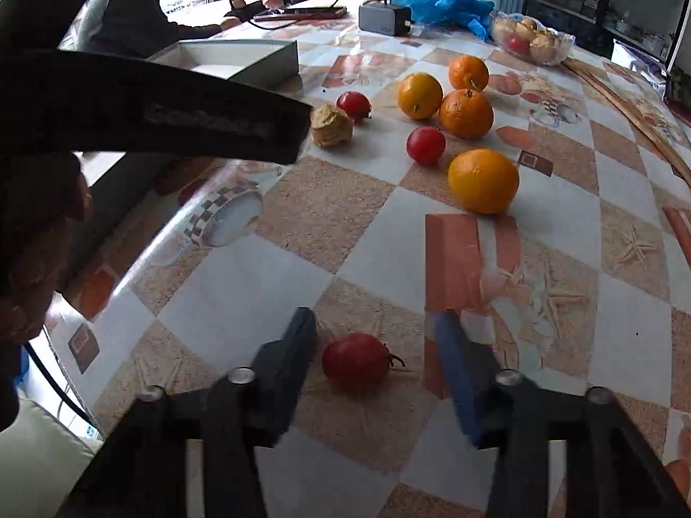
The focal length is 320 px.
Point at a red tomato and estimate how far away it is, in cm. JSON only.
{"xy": [425, 142], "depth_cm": 17.8}
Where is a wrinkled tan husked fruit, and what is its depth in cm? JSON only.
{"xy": [331, 126], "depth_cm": 18.2}
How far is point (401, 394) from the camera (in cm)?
10.9
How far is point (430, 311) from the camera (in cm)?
13.1
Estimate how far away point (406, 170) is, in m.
0.186
